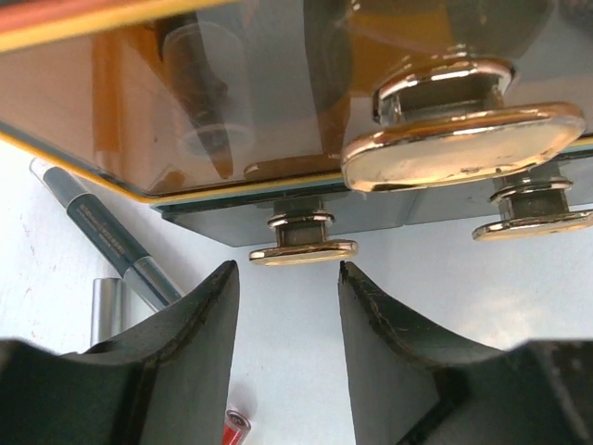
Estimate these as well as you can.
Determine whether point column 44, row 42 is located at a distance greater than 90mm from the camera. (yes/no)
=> No
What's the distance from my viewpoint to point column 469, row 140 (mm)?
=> 69
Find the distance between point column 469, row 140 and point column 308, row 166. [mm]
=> 43
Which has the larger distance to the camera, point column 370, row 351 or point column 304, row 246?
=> point column 304, row 246
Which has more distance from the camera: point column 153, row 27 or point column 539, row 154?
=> point column 539, row 154
